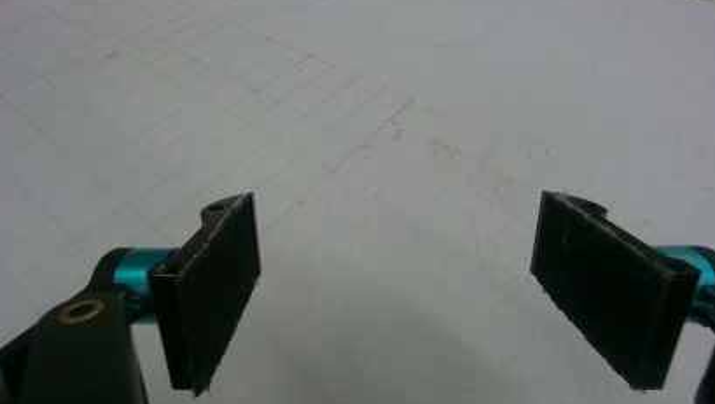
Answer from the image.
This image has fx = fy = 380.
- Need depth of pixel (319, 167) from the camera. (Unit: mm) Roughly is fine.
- 185 millimeters.
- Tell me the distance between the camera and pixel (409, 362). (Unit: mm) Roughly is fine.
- 126 millimeters.
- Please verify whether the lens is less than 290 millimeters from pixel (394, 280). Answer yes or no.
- Yes.
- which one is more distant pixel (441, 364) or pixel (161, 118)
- Pixel (161, 118).
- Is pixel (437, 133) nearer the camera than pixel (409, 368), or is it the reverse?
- Pixel (409, 368).
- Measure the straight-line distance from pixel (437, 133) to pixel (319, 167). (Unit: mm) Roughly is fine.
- 66 millimeters.
